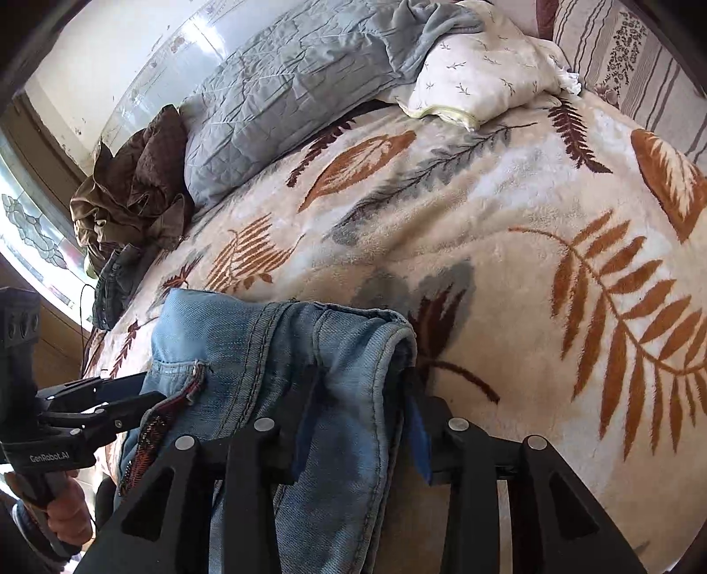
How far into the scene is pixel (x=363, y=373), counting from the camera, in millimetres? 107 mm
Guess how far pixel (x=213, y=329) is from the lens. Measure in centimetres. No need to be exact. 14 cm
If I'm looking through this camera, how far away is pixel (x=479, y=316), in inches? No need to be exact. 5 in
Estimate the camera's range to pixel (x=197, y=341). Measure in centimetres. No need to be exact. 14 cm
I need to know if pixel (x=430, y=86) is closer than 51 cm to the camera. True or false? true
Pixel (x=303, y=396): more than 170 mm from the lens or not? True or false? false
